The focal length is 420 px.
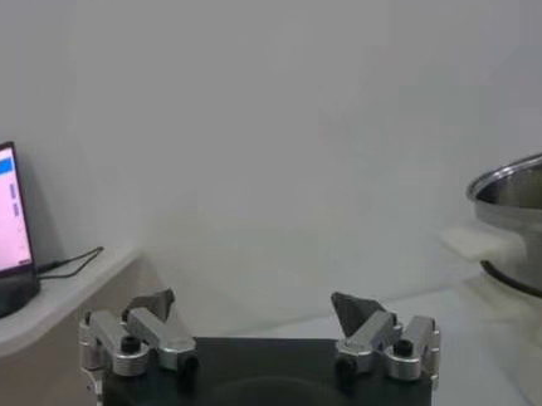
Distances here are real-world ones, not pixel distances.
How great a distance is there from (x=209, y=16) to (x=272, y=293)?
487mm

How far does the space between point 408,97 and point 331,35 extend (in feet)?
0.515

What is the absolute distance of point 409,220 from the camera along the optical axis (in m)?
0.708

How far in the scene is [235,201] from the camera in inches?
28.51

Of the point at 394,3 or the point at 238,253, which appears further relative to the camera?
the point at 238,253

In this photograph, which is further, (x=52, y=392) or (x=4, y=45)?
(x=52, y=392)

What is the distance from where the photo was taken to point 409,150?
689mm

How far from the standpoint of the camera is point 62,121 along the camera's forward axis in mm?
729

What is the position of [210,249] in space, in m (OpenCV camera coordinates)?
(-0.110, 0.084, 0.742)

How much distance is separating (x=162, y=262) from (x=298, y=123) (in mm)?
349

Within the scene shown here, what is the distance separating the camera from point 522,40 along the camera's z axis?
25.47 inches

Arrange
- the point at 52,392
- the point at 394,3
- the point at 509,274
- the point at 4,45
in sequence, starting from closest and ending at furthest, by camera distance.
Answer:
the point at 509,274, the point at 394,3, the point at 4,45, the point at 52,392

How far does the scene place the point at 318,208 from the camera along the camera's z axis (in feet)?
2.345

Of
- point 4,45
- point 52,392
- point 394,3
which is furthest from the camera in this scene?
point 52,392

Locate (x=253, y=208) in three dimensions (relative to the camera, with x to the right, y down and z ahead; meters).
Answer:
(-0.032, 0.009, 0.724)

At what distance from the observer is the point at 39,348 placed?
31.01 inches

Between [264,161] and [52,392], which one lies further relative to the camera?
[52,392]

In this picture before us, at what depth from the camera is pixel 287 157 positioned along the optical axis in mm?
705

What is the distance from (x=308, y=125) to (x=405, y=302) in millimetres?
335

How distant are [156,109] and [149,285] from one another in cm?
32.4

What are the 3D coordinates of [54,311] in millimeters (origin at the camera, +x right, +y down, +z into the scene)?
(-265, 133, 487)

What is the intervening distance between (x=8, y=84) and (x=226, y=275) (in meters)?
0.538

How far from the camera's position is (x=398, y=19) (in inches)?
25.80
